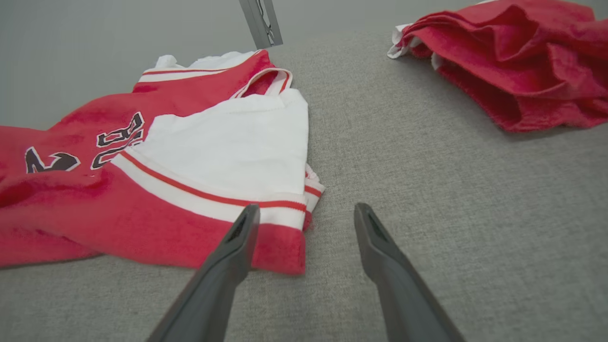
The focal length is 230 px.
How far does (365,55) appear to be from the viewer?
8.81 inches

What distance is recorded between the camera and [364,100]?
17.8 cm

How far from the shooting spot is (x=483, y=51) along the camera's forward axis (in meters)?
0.130

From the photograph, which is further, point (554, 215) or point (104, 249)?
point (104, 249)

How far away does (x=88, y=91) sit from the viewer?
59.6 centimetres

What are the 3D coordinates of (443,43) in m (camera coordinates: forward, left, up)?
(0.146, -0.090, 0.081)

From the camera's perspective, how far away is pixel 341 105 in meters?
0.181

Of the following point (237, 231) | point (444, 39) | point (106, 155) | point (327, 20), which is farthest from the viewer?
point (327, 20)

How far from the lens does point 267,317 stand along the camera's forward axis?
105 millimetres

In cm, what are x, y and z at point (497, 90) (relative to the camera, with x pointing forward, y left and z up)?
(14.1, -12.1, 4.9)

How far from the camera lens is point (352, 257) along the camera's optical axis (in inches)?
4.42

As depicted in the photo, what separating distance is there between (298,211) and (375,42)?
210 mm

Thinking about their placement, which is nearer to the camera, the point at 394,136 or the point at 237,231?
the point at 237,231

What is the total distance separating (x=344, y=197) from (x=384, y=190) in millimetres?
22

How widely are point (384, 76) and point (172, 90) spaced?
0.677 ft

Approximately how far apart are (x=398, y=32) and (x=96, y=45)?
65.9 centimetres

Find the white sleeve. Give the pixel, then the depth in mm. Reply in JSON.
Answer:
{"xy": [228, 142], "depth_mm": 160}

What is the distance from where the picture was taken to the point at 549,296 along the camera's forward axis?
8.8 centimetres
